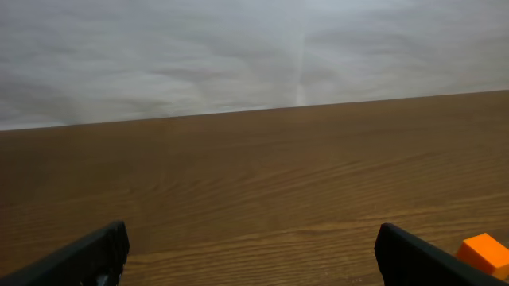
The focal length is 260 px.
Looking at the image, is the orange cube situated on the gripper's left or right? Right.
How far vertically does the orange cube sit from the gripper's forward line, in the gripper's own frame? Down: 10.3 centimeters.
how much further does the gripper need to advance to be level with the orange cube 8.5 centimeters.
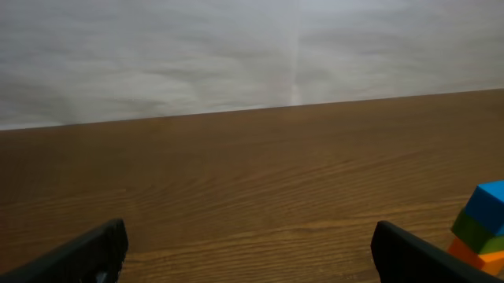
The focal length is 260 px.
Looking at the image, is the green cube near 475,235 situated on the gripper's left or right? Right.
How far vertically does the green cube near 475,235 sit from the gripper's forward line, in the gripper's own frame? Down: 9.0 centimeters.
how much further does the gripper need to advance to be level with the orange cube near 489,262 7.7 centimeters.
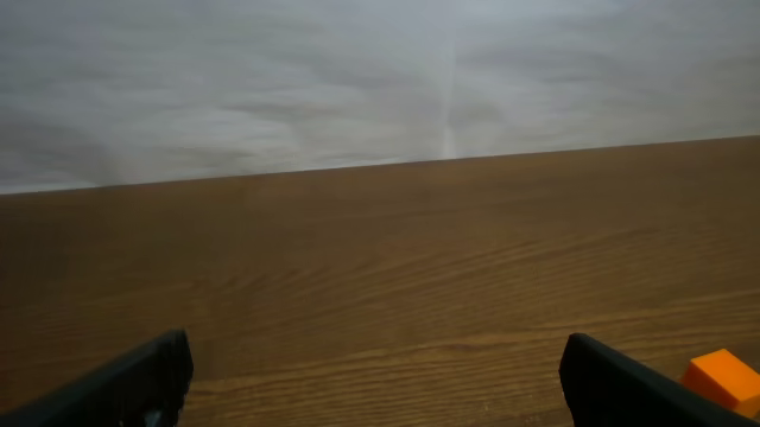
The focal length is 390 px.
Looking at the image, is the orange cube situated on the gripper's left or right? Right.
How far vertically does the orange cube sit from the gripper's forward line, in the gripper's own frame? Down: 10.4 centimeters.
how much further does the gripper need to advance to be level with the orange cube 8.7 centimeters.
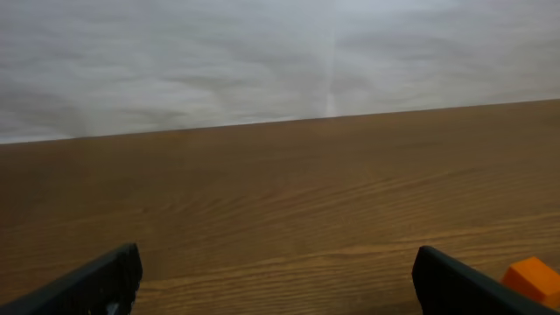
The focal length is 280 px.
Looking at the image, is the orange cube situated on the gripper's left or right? Right.
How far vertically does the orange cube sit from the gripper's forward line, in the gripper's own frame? Down: 10.3 centimeters.
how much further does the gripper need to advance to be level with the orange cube 8.6 centimeters.
